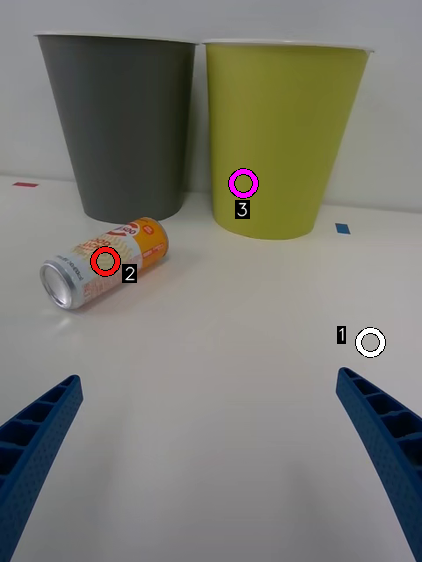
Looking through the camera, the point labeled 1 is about thirty-one centimetres away.
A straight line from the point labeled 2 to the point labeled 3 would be twenty-two centimetres long.
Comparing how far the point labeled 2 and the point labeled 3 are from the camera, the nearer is the point labeled 2.
